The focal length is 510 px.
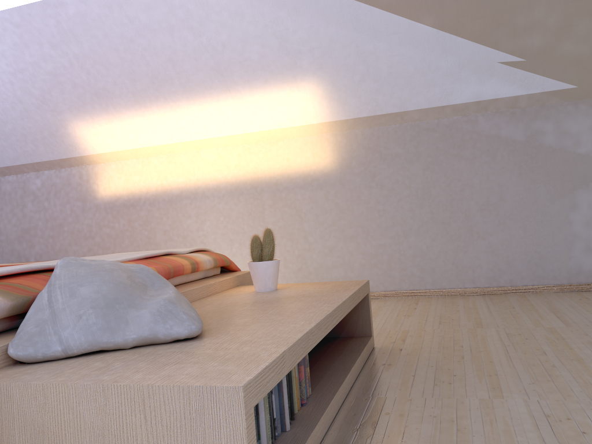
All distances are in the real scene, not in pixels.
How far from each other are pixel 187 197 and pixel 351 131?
1.42 m

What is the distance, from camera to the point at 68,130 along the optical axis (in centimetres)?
417

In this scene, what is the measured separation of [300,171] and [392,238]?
85 cm

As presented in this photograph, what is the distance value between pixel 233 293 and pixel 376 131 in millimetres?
1950

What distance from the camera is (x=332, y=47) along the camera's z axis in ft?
10.9

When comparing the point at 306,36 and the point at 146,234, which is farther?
the point at 146,234

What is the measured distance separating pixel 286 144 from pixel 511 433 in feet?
9.45

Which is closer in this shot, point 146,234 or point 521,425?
point 521,425

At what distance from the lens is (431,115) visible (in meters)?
3.57

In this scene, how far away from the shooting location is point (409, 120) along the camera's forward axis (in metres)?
3.62

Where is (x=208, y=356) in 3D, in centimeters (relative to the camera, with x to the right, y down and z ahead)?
(-19, 30, 114)

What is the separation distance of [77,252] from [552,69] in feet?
12.9

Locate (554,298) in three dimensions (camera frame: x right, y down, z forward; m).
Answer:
(1.60, 0.47, 3.17)

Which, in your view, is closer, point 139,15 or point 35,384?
point 35,384

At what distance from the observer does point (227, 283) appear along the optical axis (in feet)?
7.86

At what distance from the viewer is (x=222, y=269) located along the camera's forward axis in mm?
2786

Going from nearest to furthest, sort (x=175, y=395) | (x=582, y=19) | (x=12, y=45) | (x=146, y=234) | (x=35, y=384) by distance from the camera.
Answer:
(x=175, y=395)
(x=35, y=384)
(x=582, y=19)
(x=12, y=45)
(x=146, y=234)

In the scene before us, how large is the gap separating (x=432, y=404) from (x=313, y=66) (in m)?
2.49

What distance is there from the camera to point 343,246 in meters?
3.79

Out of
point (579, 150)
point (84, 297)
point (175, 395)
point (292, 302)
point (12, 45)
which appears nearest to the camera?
point (175, 395)

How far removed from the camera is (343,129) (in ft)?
12.3

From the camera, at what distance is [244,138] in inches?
156

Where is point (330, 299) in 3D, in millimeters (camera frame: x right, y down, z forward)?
(125, 277, 1829)
